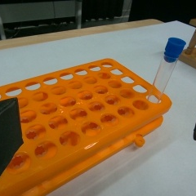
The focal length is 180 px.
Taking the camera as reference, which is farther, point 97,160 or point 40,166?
point 97,160

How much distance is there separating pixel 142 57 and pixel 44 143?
1.034 ft

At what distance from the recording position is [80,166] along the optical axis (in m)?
0.17

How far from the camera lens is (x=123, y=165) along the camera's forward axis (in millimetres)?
194

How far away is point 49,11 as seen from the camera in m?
1.67

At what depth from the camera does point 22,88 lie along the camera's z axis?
20.1 cm

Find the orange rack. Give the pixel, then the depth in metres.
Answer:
(52, 122), 0.172 metres

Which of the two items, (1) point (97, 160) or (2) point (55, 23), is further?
(2) point (55, 23)

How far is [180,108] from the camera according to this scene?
0.919 feet

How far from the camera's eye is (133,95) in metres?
0.22

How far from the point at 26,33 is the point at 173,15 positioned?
147.7 cm

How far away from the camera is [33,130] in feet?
0.53

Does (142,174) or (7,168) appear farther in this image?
(142,174)

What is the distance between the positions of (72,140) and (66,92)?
0.208 ft

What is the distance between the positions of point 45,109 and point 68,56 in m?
0.21

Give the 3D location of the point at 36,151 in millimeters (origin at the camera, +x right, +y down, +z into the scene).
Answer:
(-52, 45, 146)

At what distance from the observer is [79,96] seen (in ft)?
0.68

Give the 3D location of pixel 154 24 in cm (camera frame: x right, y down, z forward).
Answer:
(18.7, -24.1, 59.1)
